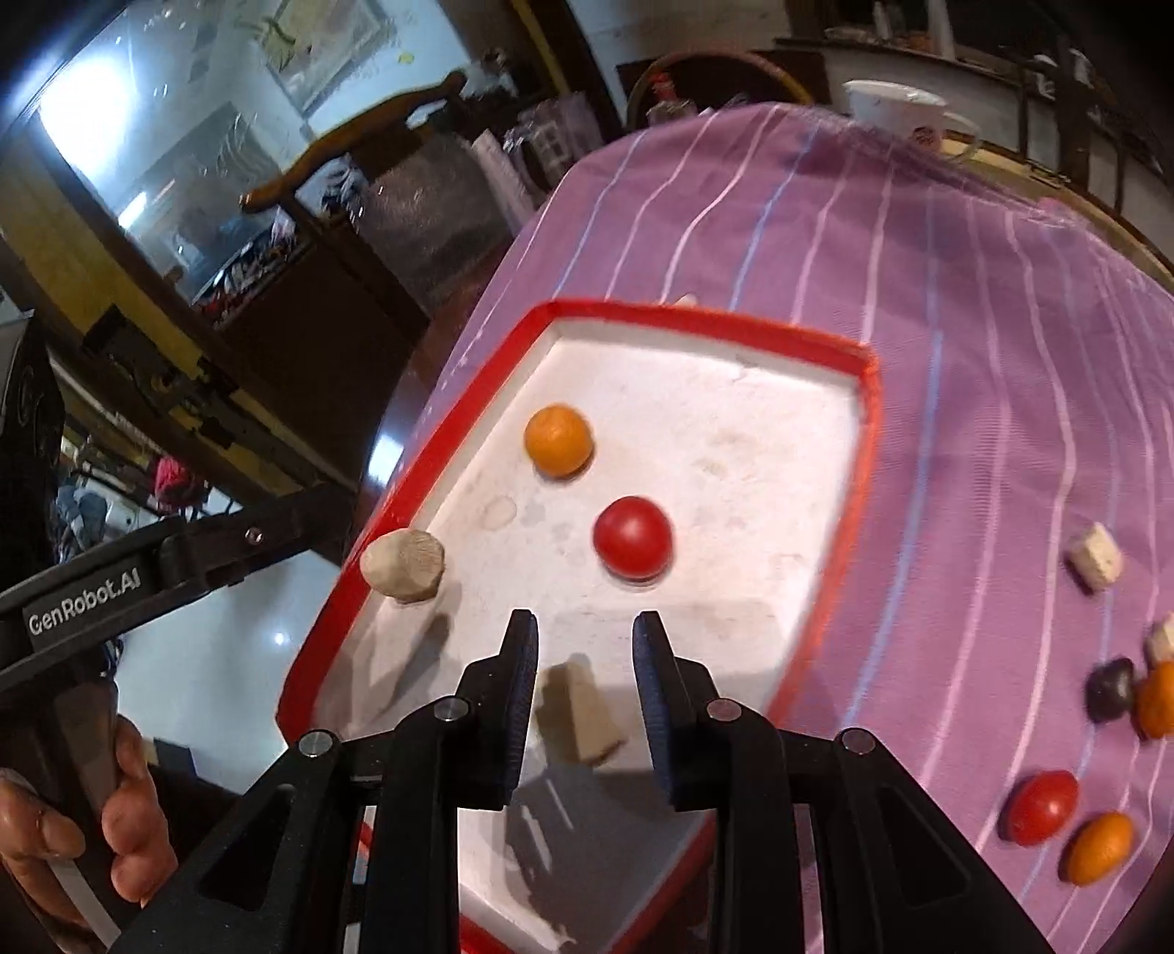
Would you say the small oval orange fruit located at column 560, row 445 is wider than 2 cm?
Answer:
yes
